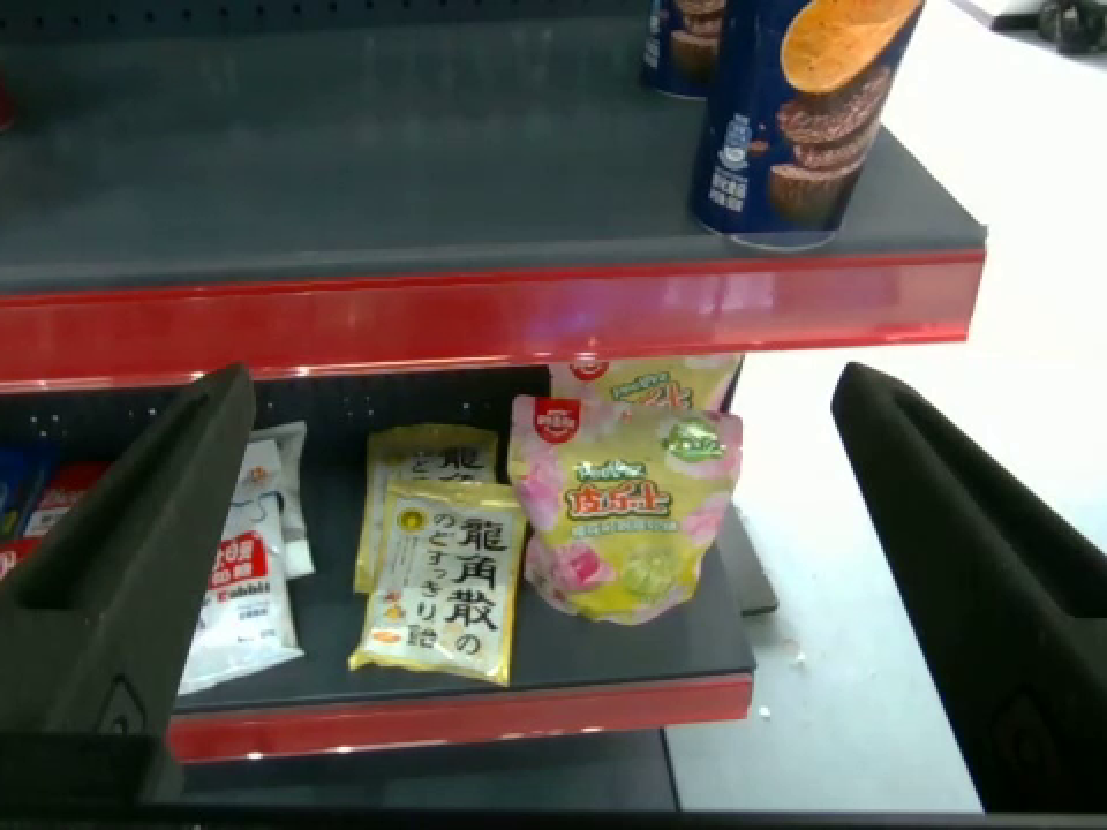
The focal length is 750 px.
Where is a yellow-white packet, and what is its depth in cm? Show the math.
Pixel: (441, 607)
Endpoints: (379, 572), (515, 586)
Size in pixels = √((515 − 379)² + (586 − 572)²) = 137 px
Actual size ≈ 12.4 cm
Distance = focal length × actual size ÷ size in pixels = 750 × 12.4 ÷ 137 = 67.9 cm
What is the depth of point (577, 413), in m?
0.585
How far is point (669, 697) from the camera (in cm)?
66.7
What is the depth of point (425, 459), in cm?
77.9
